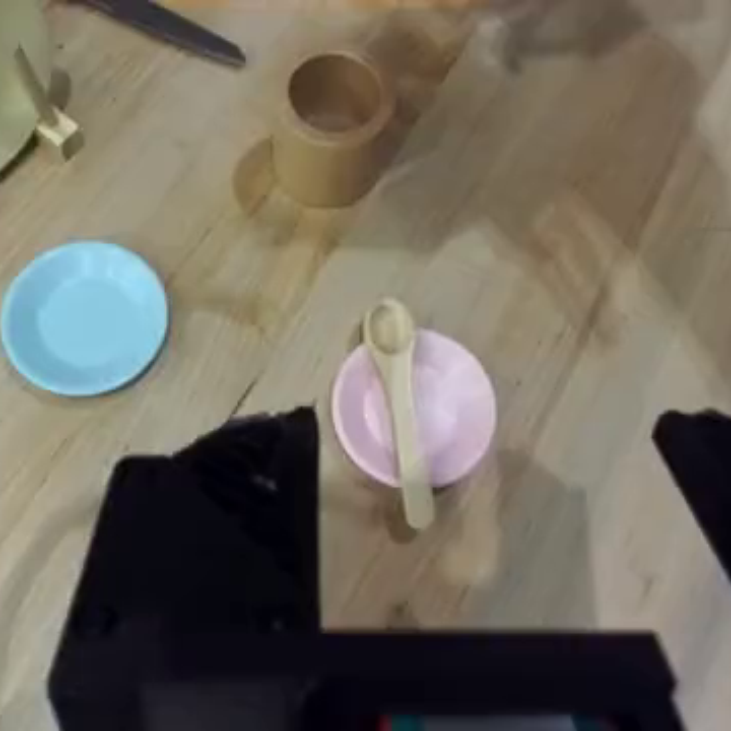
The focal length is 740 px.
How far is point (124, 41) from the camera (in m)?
0.415
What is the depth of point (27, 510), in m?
0.338
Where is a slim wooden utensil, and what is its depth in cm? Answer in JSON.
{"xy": [388, 323], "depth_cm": 36.4}
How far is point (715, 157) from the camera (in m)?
0.418
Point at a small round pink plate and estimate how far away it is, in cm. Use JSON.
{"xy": [451, 388], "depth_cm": 36.1}
